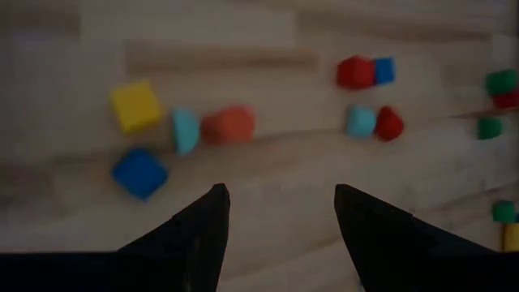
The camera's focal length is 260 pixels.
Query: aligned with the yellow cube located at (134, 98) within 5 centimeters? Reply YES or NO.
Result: NO.
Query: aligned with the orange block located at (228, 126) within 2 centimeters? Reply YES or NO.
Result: NO.
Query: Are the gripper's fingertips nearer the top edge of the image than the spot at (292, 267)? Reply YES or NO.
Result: YES.
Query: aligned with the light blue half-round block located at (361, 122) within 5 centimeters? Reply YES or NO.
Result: NO.
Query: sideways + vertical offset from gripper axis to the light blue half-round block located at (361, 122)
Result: Right: 10.9 centimeters, down: 2.3 centimeters.
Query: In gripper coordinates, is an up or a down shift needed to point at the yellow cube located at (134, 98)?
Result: Up.
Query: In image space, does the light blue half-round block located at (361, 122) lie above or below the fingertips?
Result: Above.
